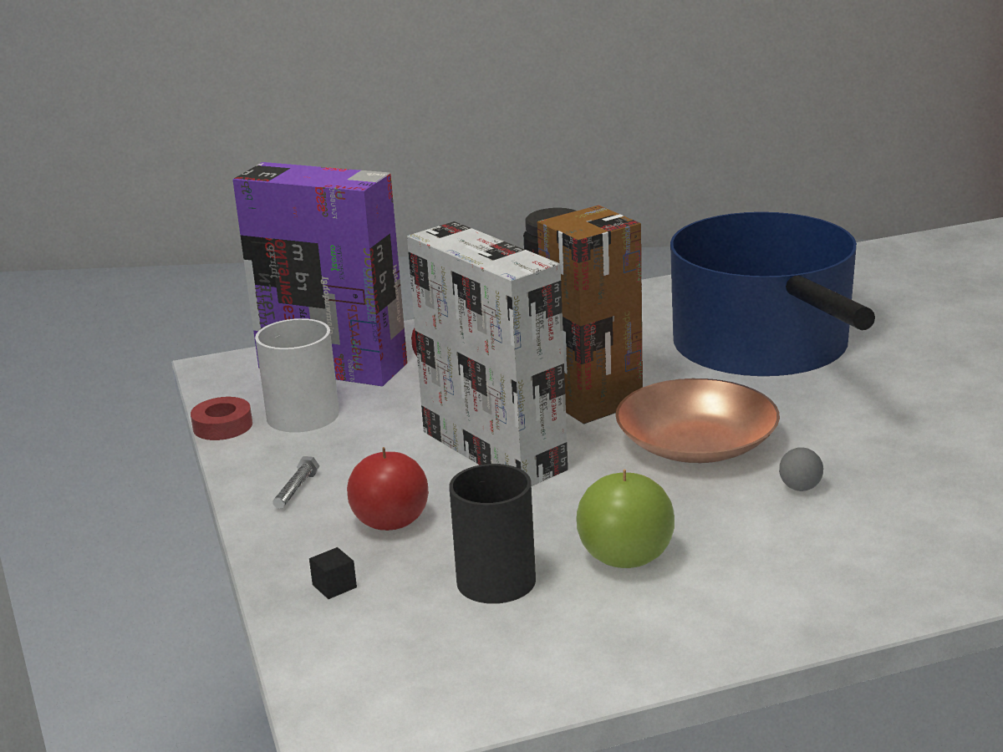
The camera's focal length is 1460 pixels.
distance from camera to the box at (598, 307): 143 centimetres.
the spot at (725, 45) vs the bolt at (297, 480) closest: The bolt at (297, 480).
depth to the pot at (764, 307): 152 centimetres.
nearer the camera, the spot at (478, 554) or the spot at (644, 411): The spot at (478, 554).
line length the box at (598, 307) to the spot at (478, 554): 35 centimetres.
depth of the spot at (325, 158): 389 centimetres.
camera proximity the spot at (490, 263) vs the spot at (881, 365): The spot at (490, 263).
